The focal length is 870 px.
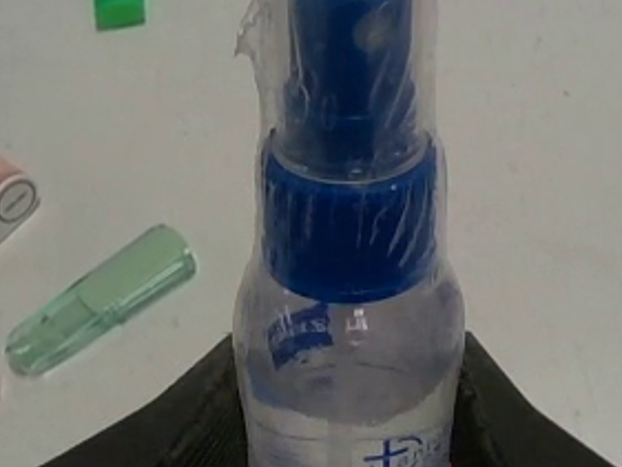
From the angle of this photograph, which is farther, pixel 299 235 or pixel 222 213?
pixel 222 213

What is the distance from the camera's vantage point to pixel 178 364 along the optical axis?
36.5 centimetres

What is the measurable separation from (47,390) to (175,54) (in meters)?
0.190

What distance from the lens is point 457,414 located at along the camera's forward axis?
5.09 inches

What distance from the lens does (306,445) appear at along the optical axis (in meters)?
0.124

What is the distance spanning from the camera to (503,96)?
42.9cm

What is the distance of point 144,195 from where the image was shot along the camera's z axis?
0.413m

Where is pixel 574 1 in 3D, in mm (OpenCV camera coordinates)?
(143, -126, 462)

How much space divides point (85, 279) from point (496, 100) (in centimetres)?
21.3

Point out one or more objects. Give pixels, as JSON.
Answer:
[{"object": "clear blue-capped tube", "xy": [348, 377]}]

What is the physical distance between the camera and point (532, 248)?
1.246 ft

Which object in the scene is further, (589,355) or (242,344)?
(589,355)

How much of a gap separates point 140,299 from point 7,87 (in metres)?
0.156

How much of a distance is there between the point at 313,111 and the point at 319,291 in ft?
0.079

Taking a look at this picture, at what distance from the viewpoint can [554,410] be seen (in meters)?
0.339

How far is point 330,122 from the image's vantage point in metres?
0.105

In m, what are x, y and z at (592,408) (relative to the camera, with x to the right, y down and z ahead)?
(0.113, 0.070, 0.337)
